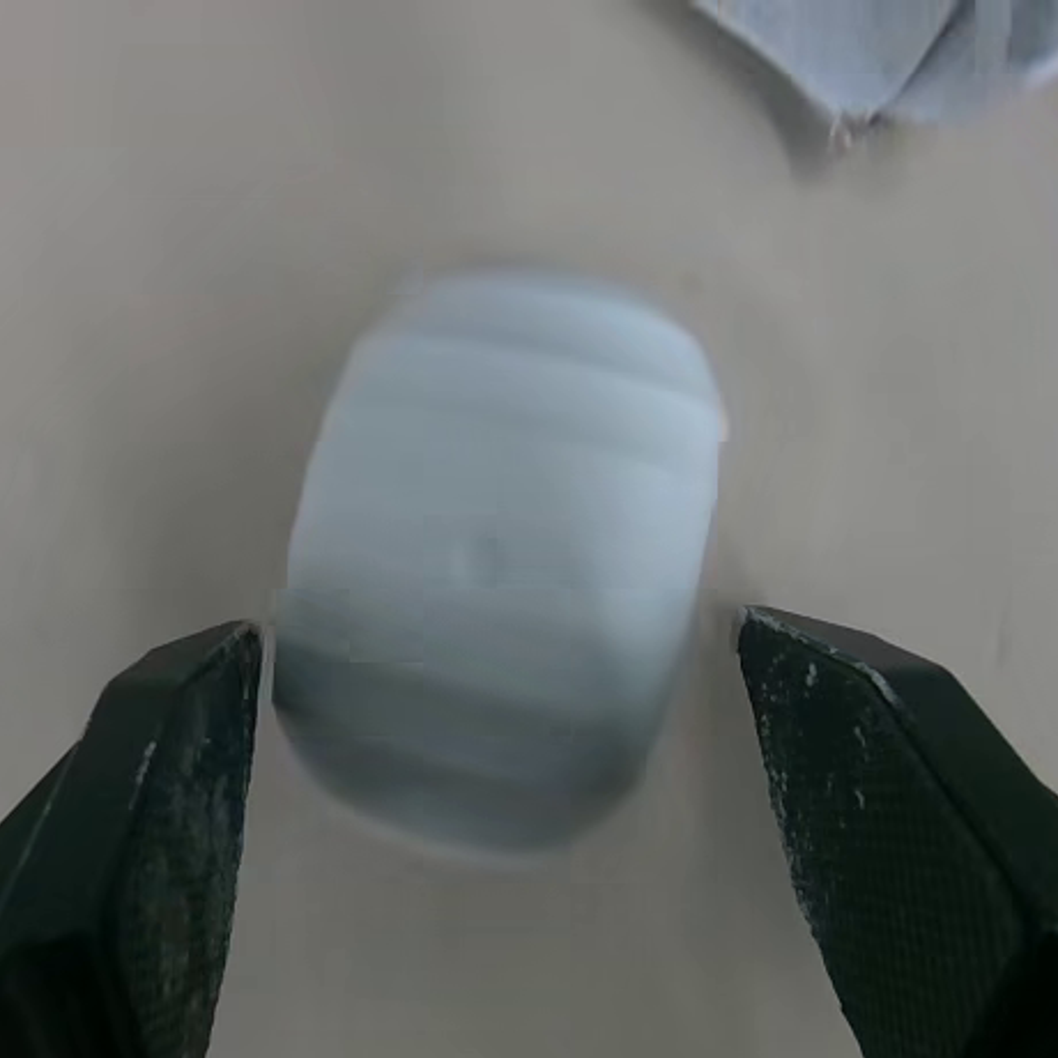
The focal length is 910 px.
End to end, the lid near (x=495, y=587) spans about 6 cm.
The lid near (x=495, y=587) is roughly 4 cm across.
